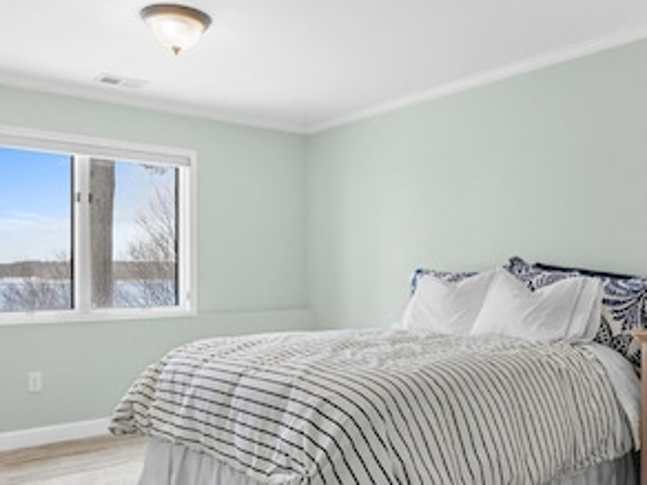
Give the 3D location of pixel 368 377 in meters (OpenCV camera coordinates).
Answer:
(0.15, 0.45, 2.24)

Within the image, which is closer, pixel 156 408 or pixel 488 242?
pixel 156 408

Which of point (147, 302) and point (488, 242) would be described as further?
point (147, 302)

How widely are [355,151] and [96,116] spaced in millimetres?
1778

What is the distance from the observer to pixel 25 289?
197 inches

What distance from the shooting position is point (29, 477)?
155 inches

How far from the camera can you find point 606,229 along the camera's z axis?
350 cm

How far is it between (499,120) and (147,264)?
280cm

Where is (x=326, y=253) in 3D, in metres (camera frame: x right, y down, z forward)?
(0.05, 0.10, 5.81)

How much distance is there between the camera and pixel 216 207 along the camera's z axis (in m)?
5.61

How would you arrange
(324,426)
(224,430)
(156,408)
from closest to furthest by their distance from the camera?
(324,426) → (224,430) → (156,408)

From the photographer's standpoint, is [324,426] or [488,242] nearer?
[324,426]

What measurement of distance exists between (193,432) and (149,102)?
10.3 ft

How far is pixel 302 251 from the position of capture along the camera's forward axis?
6.03 m

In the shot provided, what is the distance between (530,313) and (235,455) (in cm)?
159

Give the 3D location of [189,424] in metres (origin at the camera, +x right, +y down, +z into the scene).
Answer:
(-0.51, 0.72, 2.80)

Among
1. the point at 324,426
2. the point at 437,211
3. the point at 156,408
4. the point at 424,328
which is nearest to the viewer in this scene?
the point at 324,426

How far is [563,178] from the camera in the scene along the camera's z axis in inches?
148

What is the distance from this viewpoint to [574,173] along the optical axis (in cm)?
370

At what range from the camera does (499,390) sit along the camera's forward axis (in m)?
2.37

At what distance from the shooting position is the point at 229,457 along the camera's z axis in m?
2.49

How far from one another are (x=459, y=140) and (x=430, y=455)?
2839mm

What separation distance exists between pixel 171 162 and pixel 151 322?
1189mm
